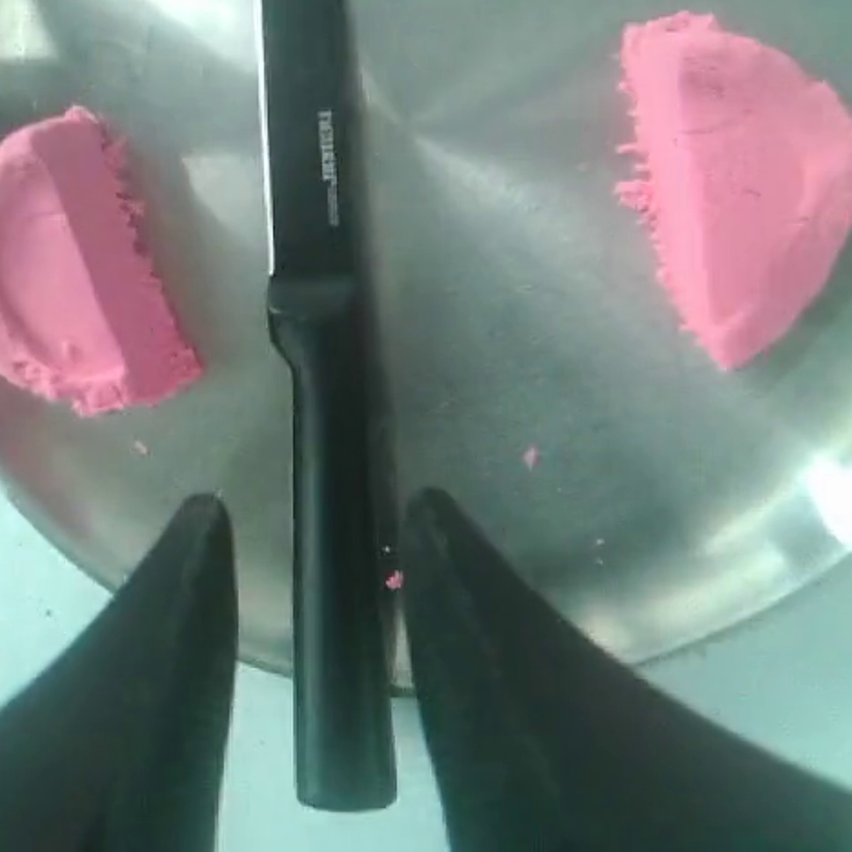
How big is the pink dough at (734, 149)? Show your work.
Actual span ≈ 6.1 cm
Endpoints: (668, 16), (811, 301)
Apparent span = √((811 - 668)² + (301 - 16)²) = 319 px
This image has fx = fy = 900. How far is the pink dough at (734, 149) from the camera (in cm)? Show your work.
Depth = focal length × actual span / apparent span = 900 × 6.1 / 319 = 17.2 cm
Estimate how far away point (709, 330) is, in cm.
17.9
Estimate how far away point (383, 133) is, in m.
0.206
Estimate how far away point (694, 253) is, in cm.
17.5
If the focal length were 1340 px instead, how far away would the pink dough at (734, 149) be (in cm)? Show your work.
Depth = focal length × actual span / apparent span = 1340 × 6.1 / 319 = 25.6 cm
